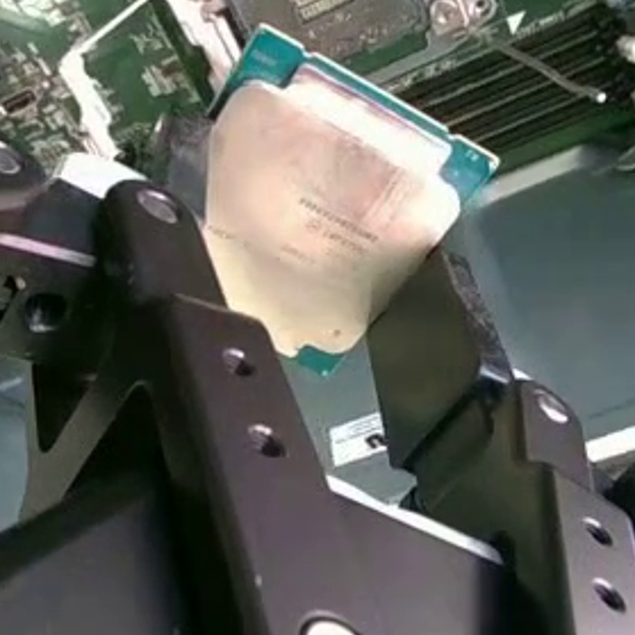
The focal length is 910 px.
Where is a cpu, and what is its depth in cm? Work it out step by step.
Position in the image: (324, 215)
Endpoints: (208, 147), (412, 267)
Span in the image = √((412 - 208)² + (267 - 147)²) = 237 px
True span ≈ 4.0 cm
Distance from the camera = focal length × true span / span in the image = 910 × 4.0 / 237 = 15.4 cm
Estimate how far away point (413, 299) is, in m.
0.149
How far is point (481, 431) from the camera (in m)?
0.120
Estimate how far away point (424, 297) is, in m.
0.147
